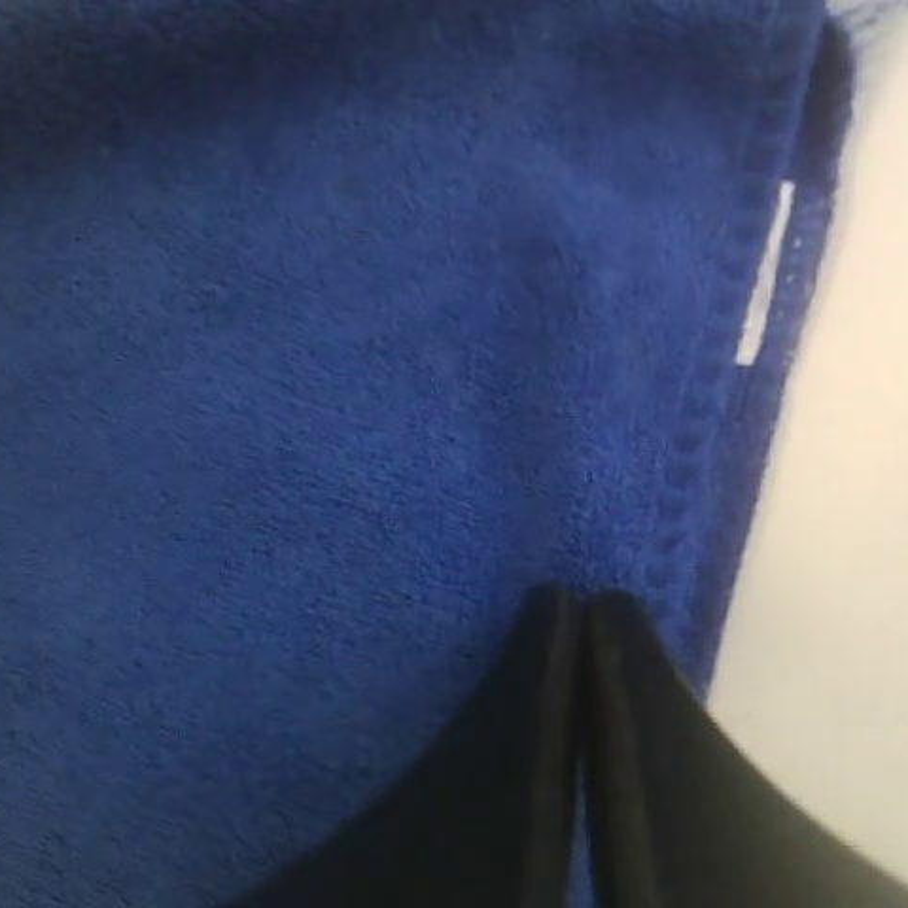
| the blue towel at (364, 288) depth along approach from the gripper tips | 28 mm. |
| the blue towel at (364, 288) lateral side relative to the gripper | Left. |
